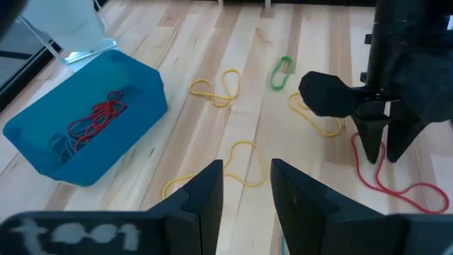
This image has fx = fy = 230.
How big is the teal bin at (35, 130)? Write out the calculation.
Real size ≈ 18.8 cm
Edges: (34, 167), (145, 65)
Size in the image = √((145 − 34)² + (167 − 65)²) = 151 px
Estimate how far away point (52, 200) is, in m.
0.30
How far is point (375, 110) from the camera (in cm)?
23.7
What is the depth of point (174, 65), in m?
0.43
